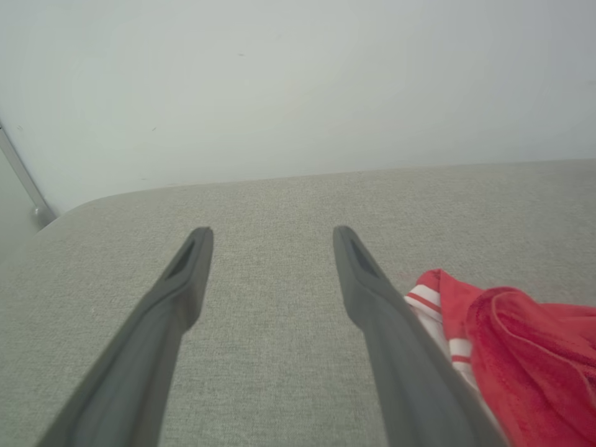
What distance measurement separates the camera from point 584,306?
0.202 m

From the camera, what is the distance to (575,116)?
58.5 centimetres

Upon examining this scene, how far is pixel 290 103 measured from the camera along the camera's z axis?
0.581 meters

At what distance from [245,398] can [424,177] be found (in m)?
0.343

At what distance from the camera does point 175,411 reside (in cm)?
18.6

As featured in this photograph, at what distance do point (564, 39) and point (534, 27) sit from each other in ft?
0.209

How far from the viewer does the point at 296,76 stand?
55.3cm

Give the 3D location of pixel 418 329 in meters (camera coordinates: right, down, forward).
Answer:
(0.027, 0.024, 0.069)

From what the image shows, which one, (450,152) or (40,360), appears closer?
(40,360)

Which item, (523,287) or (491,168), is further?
(491,168)

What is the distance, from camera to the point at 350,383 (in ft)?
0.631

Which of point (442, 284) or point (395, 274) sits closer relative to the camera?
point (442, 284)

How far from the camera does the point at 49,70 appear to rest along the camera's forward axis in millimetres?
551

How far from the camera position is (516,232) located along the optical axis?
29.1 centimetres

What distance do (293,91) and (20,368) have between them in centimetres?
54.5

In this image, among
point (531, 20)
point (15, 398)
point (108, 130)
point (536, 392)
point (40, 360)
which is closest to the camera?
point (536, 392)

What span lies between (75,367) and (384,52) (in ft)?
1.983

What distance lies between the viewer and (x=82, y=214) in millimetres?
428

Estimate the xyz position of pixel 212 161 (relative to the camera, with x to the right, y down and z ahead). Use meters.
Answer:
(-0.188, -0.138, 0.658)

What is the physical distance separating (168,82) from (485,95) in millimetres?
601

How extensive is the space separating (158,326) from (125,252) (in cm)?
29.8

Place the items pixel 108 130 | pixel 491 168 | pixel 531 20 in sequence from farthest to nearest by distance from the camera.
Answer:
pixel 108 130 → pixel 531 20 → pixel 491 168

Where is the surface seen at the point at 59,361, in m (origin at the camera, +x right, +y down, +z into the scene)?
(-0.180, 0.105, 0.219)
